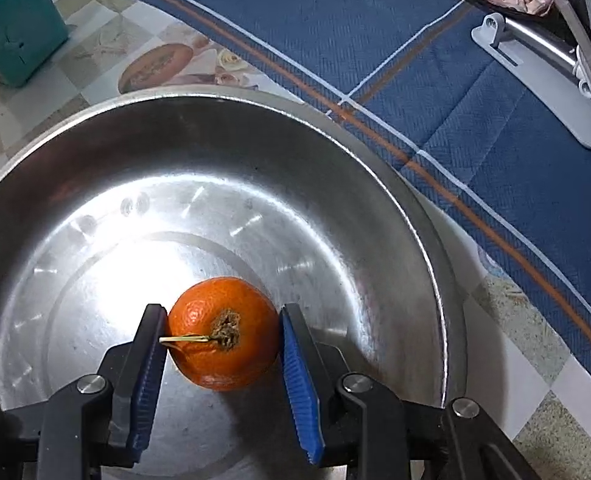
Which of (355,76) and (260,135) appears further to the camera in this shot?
(355,76)

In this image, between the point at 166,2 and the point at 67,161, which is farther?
the point at 166,2

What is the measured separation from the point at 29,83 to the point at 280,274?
246 mm

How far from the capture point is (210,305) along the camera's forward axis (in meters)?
0.106

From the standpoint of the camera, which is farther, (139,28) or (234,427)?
(139,28)

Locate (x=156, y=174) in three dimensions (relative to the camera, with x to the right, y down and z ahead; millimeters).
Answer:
(-68, -32, 172)

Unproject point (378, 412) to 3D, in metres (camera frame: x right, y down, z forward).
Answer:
(0.019, 0.036, 0.073)

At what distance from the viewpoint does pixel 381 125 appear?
18.2 centimetres

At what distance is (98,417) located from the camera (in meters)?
0.065

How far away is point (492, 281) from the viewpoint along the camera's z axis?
5.88 inches

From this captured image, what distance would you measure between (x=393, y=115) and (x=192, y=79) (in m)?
0.117

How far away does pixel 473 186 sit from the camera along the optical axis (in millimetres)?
167

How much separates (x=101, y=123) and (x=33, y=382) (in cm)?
13.3

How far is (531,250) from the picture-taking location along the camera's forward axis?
0.153 m

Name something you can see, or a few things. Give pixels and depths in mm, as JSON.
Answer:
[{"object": "stemmed orange", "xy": [224, 333], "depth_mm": 103}, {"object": "blue striped cloth", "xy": [434, 56], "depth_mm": 201}]

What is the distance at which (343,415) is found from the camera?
3.02 inches

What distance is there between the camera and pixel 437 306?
11.6 cm
